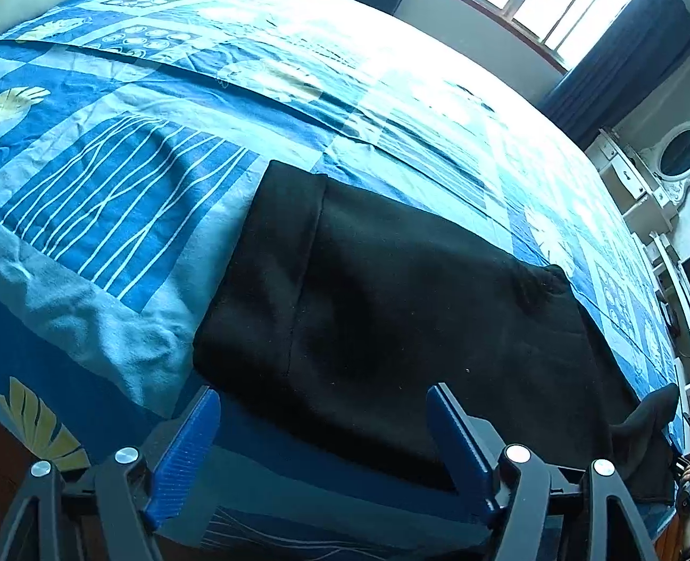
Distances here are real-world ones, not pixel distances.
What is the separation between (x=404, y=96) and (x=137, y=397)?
529 mm

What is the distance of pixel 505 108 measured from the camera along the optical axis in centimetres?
81.5

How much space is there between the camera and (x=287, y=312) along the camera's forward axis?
0.153m

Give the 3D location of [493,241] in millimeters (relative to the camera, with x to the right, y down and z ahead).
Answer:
(158, -43, 323)

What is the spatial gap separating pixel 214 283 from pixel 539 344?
0.813ft

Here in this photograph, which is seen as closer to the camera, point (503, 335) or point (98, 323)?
point (98, 323)

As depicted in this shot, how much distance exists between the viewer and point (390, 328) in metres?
0.172

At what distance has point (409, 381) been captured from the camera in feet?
0.534

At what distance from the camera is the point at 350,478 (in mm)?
149

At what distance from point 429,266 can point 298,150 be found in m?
0.156

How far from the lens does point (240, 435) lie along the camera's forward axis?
14.2 cm

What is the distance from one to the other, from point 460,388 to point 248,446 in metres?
0.120

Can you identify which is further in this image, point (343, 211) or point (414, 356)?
point (343, 211)

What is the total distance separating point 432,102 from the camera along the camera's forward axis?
1.661 feet

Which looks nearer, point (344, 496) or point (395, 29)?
point (344, 496)

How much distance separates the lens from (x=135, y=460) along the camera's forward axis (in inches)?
2.34

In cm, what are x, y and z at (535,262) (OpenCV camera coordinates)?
(22.9, -2.5, 34.7)
